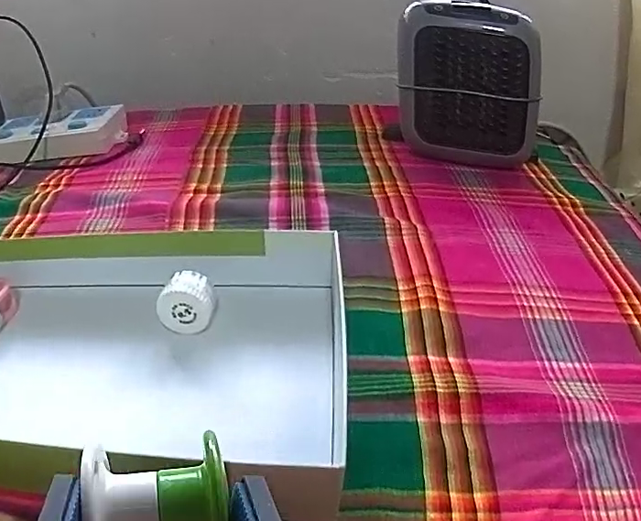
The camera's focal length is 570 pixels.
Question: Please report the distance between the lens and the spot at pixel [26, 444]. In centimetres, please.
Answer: 16.9 centimetres

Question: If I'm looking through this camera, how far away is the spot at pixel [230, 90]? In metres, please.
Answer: 0.668 metres

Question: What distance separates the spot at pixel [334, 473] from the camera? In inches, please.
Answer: 6.8 inches

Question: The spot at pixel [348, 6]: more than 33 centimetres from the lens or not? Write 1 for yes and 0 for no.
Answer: 1

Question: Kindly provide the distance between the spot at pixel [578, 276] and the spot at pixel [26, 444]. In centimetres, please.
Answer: 32.4 centimetres

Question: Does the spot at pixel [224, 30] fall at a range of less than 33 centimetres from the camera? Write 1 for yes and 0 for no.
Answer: 0

